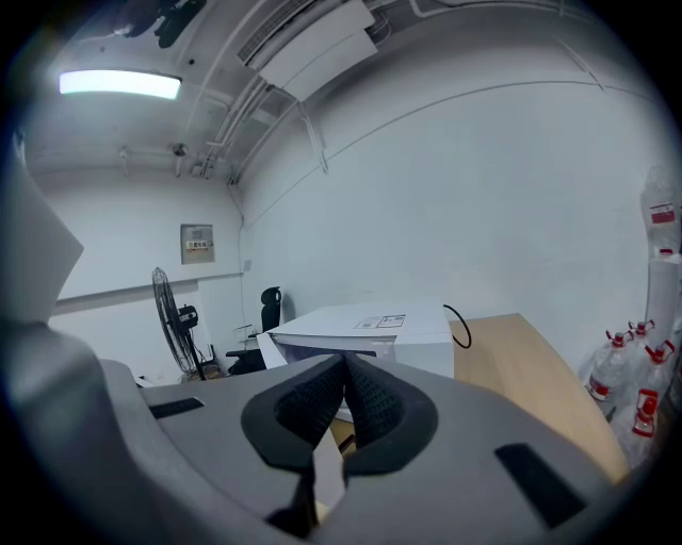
Tell me the distance from the viewpoint to the oven at (373, 325). Report lengths in centimetres.
31.7 centimetres.
quick q: point (371, 327) farther from cam than point (392, 265)? Return a boolean.
False
How long would a straight line from point (347, 154) to the oven at (373, 325) be (centimetres)?
140.3 centimetres.
